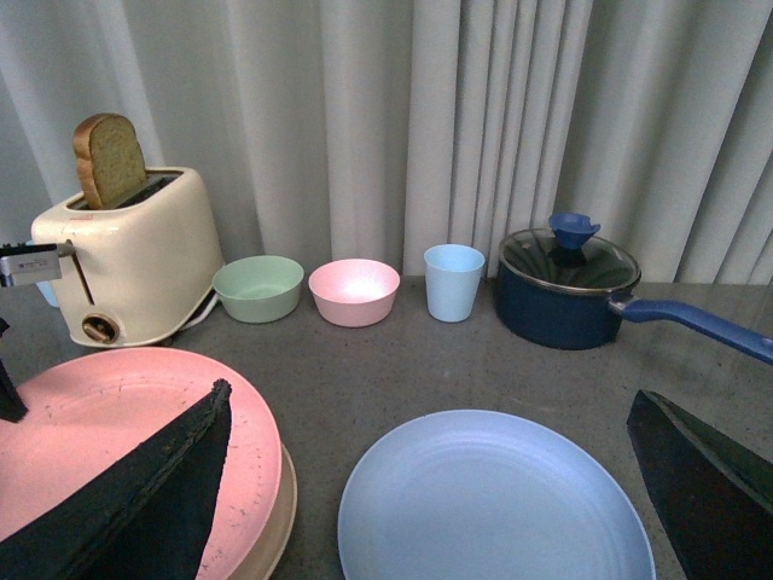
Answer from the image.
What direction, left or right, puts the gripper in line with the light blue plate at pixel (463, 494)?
Right.

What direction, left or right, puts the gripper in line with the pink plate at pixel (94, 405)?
Left.

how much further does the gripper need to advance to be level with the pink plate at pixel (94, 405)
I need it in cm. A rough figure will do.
Approx. 23 cm.

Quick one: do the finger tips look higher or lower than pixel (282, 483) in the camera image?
Higher.

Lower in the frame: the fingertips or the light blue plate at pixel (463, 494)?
The light blue plate at pixel (463, 494).

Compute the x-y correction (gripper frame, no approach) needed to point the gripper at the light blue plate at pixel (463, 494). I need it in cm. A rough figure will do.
Right 5 cm and down 27 cm.

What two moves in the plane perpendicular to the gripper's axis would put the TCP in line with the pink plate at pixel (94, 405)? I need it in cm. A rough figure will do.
Left 26 cm and down 21 cm.

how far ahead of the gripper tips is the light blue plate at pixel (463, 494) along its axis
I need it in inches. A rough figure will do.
Approx. 7 in.

